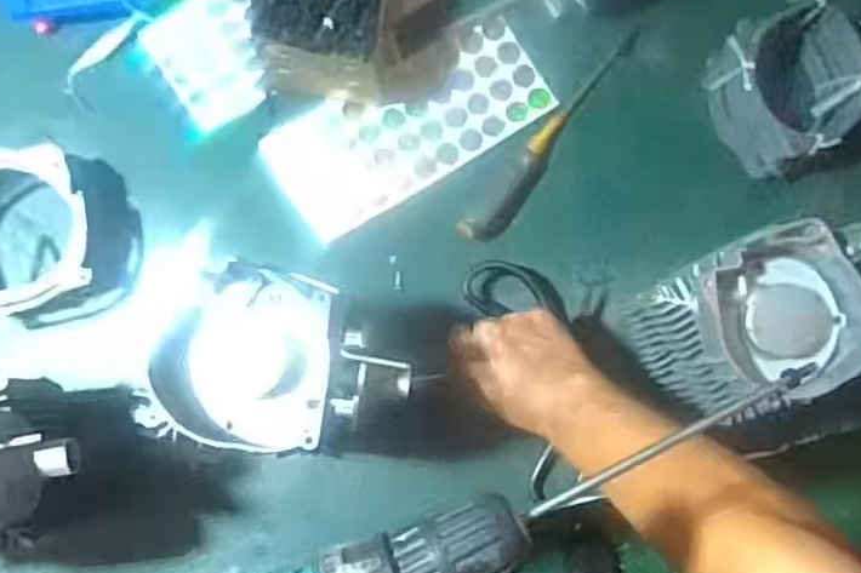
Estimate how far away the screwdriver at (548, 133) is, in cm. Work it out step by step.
Edges: (639, 34), (470, 239)
Real span across the line of sight ~ 23.8 cm
Span in the image = sqrt((639 - 470)**2 + (239 - 34)**2) = 266 px
Focal length ~ 800 px
Depth = focal length * real span / span in the image = 800 * 23.8 / 266 = 71.6 cm
